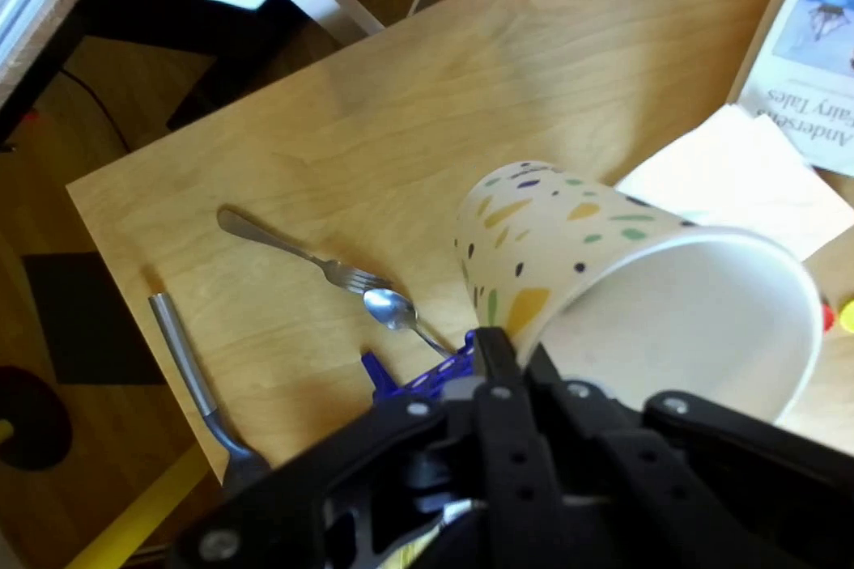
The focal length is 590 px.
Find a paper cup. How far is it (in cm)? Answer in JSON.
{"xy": [666, 304], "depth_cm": 19.8}
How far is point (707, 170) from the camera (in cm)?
54.1
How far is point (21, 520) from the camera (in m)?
2.01
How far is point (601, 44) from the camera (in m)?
0.54
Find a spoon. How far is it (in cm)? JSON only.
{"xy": [393, 310], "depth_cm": 64.6}
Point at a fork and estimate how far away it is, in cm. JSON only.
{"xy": [350, 278], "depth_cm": 64.9}
